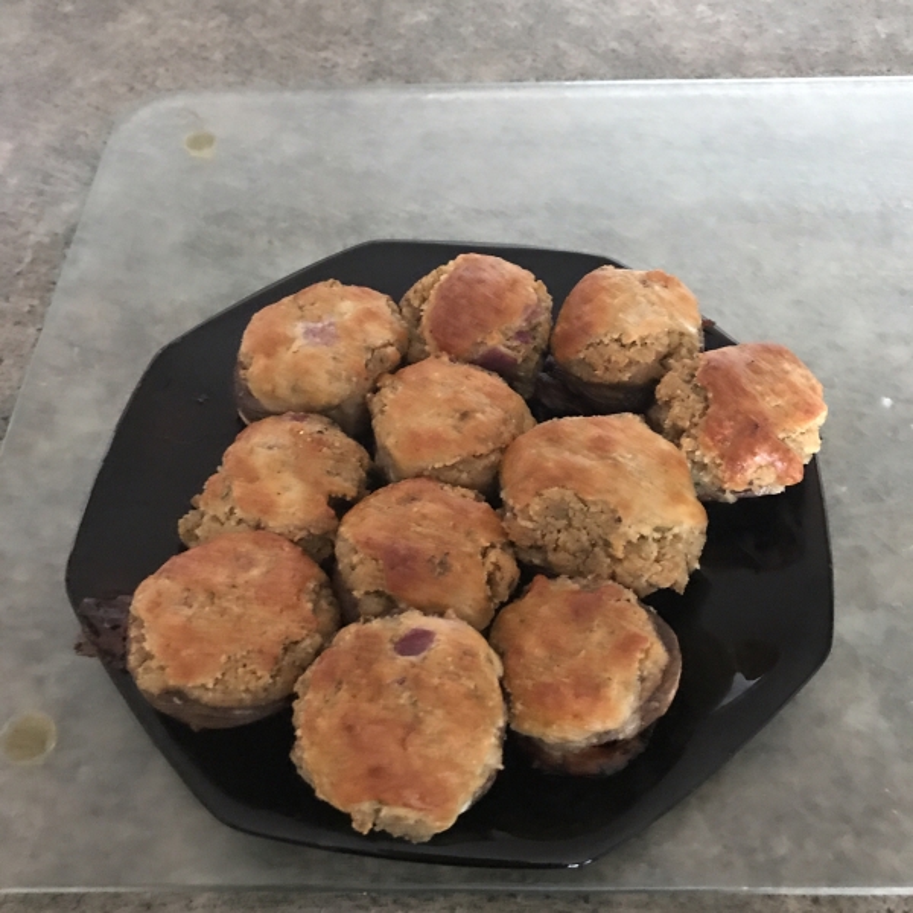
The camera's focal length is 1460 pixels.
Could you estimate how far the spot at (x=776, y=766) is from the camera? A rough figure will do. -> The camera is 0.51 m from the spot at (x=776, y=766).
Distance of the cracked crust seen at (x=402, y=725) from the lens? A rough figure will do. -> I'd estimate 0.44 m.
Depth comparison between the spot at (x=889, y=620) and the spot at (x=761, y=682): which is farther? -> The spot at (x=889, y=620), I'd say.
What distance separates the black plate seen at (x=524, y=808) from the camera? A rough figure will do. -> Depth: 0.46 m.
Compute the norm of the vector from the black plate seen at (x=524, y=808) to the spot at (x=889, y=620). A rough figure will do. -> It comes to 0.18 m.
